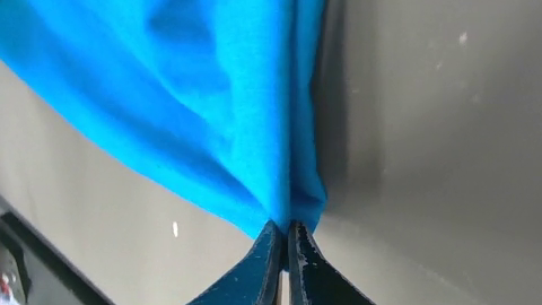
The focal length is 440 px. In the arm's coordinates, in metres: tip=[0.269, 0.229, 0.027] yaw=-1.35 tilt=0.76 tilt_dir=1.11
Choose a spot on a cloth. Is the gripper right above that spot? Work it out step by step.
Cloth: pixel (186, 55)
Going straight down, the gripper lands at: (316, 210)
Gap right in the picture ≈ -0.051 m
Gap up in the picture ≈ 0.051 m
Picture right, in the arm's axes = (cos(yaw), sin(yaw)) = (cos(-1.35), sin(-1.35)) = (0.219, -0.976)
Picture up, in the arm's axes = (-sin(yaw), cos(yaw)) = (0.976, 0.219)
Move = gap right × picture right + gap up × picture up = -0.051 × (0.219, -0.976) + 0.051 × (0.976, 0.219) = (0.039, 0.061) m
New position = tip + move = (0.269, 0.229) + (0.039, 0.061) = (0.308, 0.290) m
Length of the move = √(0.039² + 0.061²) = 0.072 m
Lined up (within 0.02 m)? 0.072 ≥ 0.02, so no
